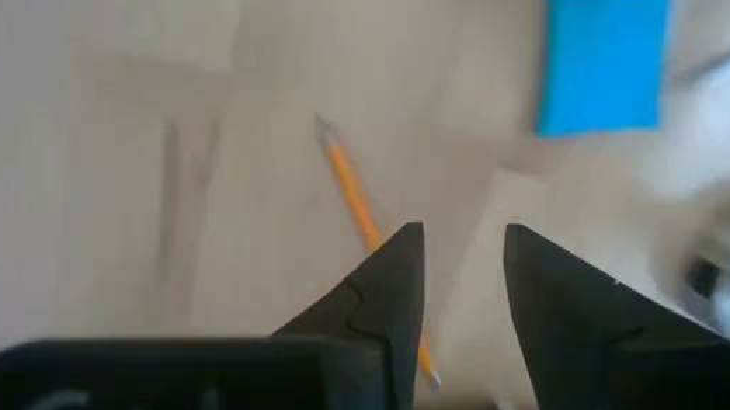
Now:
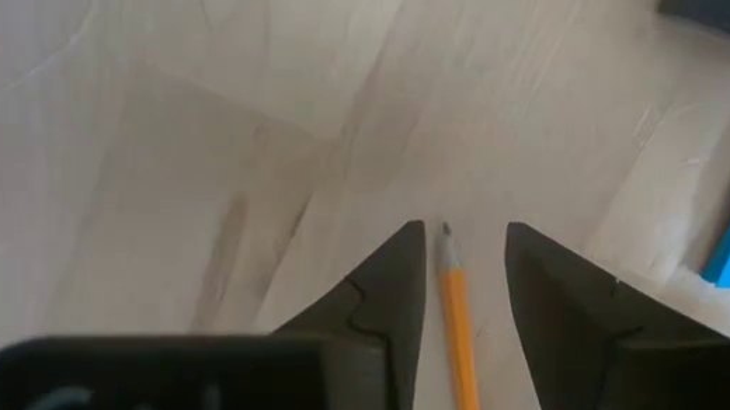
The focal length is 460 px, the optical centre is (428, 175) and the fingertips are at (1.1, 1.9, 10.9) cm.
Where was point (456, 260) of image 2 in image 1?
[336, 143]
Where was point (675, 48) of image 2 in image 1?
out of view
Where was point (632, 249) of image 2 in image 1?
[474, 120]
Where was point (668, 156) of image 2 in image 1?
[477, 42]
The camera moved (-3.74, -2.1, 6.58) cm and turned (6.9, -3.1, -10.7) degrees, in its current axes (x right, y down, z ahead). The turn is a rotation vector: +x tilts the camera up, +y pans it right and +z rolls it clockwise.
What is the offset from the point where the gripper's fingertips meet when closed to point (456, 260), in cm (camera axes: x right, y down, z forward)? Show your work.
In image 1: (336, 143)
Lens distortion: small
Without the rotation = (336, 143) rotated by (-6.9, 3.1, 10.7) degrees = (364, 184)
Parallax in x = 364 − 456 = -92 px
Pixels from centre = 364 − 428 = -64 px
Depth = (focal length × move right − pixels from centre × move ahead) ÷ parallax = (460 × (-3.74) − (-64) × 6.58) ÷ (-92) = (-1720.4 − (-421.12)) ÷ (-92) = -1299.28 ÷ (-92) = 14.1 cm
Right of the camera = (x − centre x) × depth ÷ focal length = (456 − 428) × 14.1 ÷ 460 = 0.9 cm
Down from the camera = (y − centre y) × depth ÷ focal length = (260 − 175) × 14.1 ÷ 460 = 2.6 cm
Offset = (right, down, depth) − fingertips = (0.9, 2.6, 14.1) − (1.1, 1.9, 10.9) = (-0.2, 0.7, 3.2) cm
Is that point where the fingertips would close? no
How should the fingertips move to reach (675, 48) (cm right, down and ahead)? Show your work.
In image 1: out of view, so can't triangulate
Depth ≈ 14.4 cm
Right of the camera = (x − centre x) × depth ÷ focal length = (675 − 428) × 14.4 ÷ 460 = 7.7 cm
Down from the camera = (y − centre y) × depth ÷ focal length = (48 − 175) × 14.4 ÷ 460 = -4.0 cm
Offset = (right, down, depth) − fingertips = (7.7, -4.0, 14.4) − (1.1, 1.9, 10.9) = (6.6, -5.9, 3.5) cm
Is that point where the fingertips would close? no
